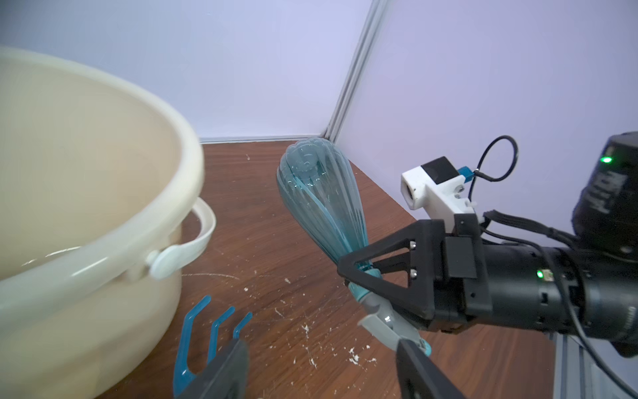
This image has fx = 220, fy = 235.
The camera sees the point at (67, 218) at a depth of 219 millimeters.
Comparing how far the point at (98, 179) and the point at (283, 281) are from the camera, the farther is the point at (283, 281).
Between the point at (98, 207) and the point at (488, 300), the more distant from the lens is the point at (98, 207).
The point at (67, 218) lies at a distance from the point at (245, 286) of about 186 millimeters.
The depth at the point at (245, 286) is 288 millimeters.
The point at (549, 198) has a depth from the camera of 426 millimeters.
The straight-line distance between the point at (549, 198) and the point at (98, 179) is 684 millimeters.
